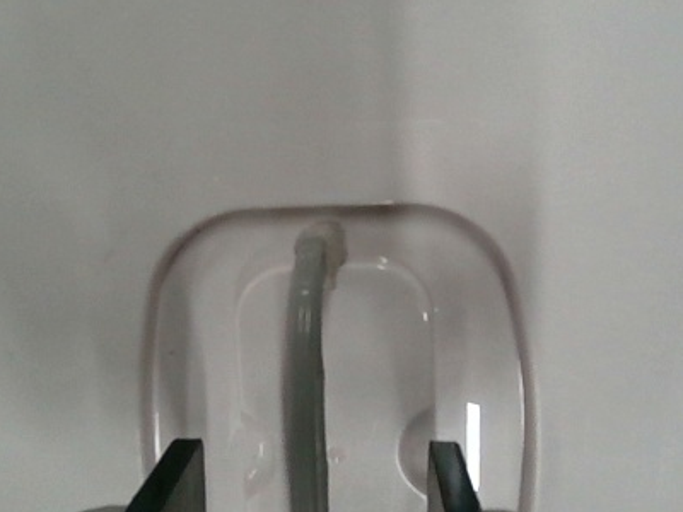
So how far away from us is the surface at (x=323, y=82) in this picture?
15.3 centimeters.
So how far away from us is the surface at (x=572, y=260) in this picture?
15.6 centimeters.
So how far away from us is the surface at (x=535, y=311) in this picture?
15.9 centimeters.
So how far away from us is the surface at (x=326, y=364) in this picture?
16.5 centimeters.
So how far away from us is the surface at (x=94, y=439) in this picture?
17.1 centimeters.
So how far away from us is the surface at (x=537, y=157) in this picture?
15.3 centimeters.
